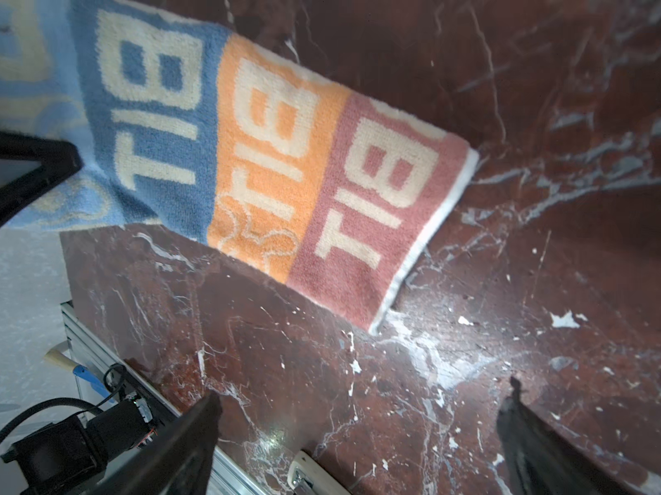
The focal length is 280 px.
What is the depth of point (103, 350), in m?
0.503
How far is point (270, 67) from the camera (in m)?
0.131
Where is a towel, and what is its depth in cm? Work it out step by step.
Pixel: (231, 148)
Edges: (178, 232), (237, 35)
Apparent span = √((237 - 178)² + (232 - 35)²) = 206 px
Real span ≈ 11.5 cm
Distance = focal length · real span / apparent span = 280 · 11.5 / 206 = 15.6 cm
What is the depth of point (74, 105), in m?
0.143
